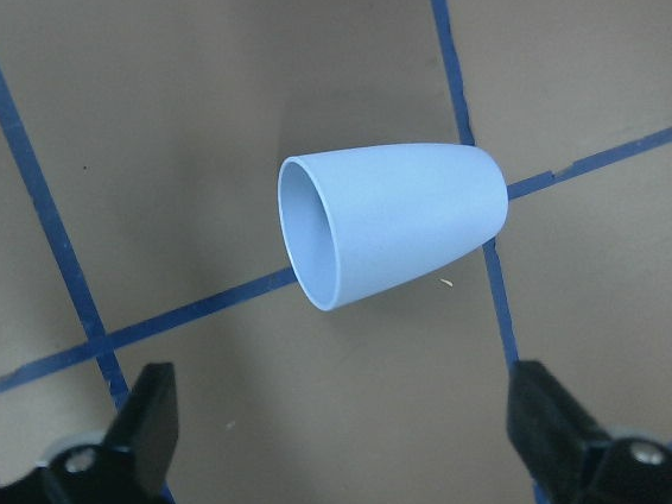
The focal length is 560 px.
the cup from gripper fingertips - 10.6 centimeters.
